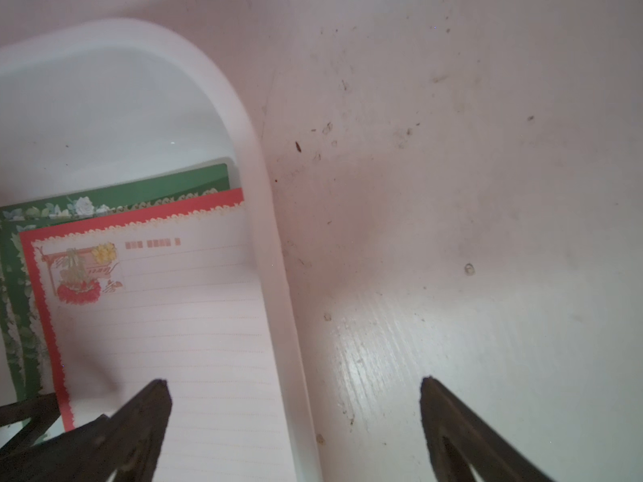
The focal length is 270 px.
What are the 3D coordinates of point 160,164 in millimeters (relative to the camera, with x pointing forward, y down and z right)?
(152, -42, -96)

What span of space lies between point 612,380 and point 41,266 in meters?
0.342

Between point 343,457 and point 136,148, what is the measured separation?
0.693ft

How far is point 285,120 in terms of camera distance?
0.486 ft

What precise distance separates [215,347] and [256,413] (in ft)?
0.147

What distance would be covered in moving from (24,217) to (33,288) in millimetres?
46

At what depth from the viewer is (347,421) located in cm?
16.3

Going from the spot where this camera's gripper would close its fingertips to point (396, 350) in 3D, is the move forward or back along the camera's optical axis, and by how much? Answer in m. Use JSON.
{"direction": "forward", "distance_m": 0.063}

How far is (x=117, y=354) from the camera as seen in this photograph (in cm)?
16.8

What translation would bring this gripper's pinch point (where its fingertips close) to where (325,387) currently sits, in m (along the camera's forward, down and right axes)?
(0.067, 0.031, 0.010)

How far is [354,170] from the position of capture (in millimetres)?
150

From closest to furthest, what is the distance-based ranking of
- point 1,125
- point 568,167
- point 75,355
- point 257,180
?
point 257,180 → point 1,125 → point 568,167 → point 75,355

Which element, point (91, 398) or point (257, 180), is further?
point (91, 398)

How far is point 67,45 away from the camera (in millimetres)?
83

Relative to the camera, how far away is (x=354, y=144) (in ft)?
0.488

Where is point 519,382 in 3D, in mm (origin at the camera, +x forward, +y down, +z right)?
(157, 72, 106)

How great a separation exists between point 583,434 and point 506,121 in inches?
6.23

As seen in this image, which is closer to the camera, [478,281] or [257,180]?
[257,180]

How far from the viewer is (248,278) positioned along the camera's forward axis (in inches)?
6.05

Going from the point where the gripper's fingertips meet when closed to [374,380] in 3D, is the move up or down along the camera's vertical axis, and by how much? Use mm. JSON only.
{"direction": "down", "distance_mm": 25}

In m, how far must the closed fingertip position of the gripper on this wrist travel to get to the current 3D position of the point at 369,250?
0.082

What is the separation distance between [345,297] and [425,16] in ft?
0.471

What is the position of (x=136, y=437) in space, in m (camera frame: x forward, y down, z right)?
(0.072, 0.052, -0.053)

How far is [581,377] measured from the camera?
154mm

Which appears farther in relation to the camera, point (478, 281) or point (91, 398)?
point (91, 398)

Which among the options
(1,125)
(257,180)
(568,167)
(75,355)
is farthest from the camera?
(75,355)

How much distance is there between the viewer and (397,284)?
155 mm
